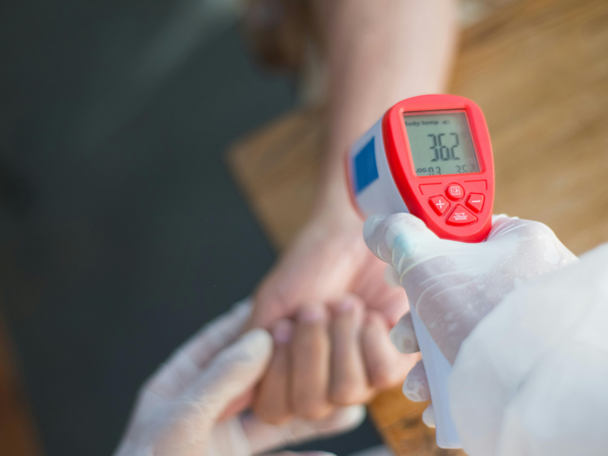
A grasp on the lcd screen requires a jaw opening of about 1.3 inches.
The scene depth at the lcd screen is 9.7 inches.
The camera sees the thermometer handle at a depth of 9.1 inches.
